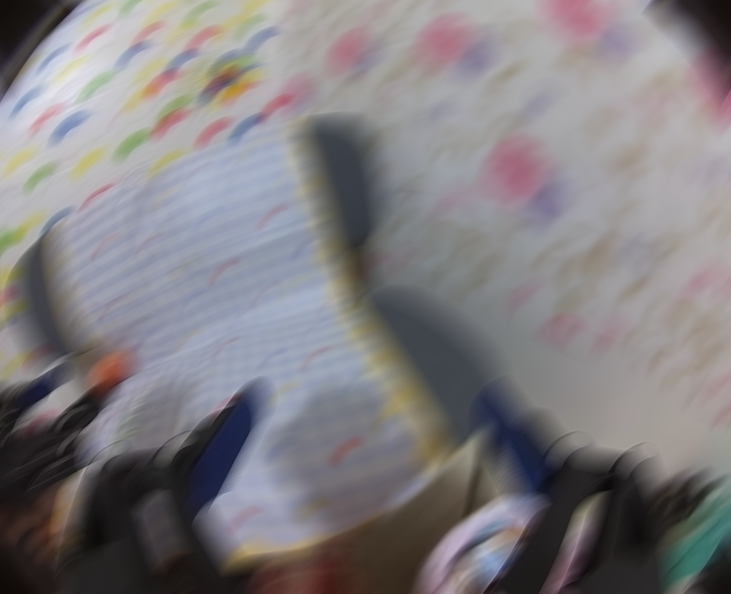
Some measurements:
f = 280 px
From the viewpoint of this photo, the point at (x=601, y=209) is 12 inches away.
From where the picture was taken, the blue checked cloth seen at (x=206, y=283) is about 18 inches away.
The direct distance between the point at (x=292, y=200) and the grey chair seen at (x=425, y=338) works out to 13 inches.
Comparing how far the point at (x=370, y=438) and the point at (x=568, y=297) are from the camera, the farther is the point at (x=568, y=297).
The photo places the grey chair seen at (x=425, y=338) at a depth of 16 inches.
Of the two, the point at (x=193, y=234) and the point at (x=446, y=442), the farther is the point at (x=193, y=234).
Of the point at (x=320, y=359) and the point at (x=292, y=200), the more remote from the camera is the point at (x=292, y=200).
